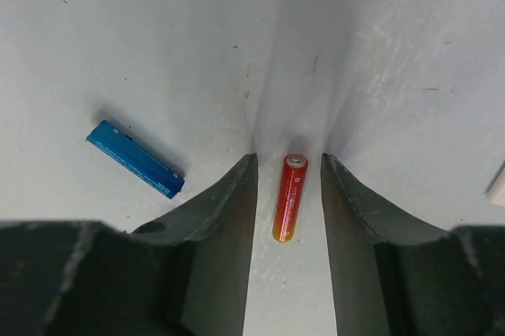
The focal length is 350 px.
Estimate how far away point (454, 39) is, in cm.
12.4
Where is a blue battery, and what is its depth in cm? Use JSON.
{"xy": [106, 137], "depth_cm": 14.2}
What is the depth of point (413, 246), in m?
0.044
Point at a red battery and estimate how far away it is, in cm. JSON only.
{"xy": [294, 172], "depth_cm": 14.4}
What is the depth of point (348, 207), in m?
0.090
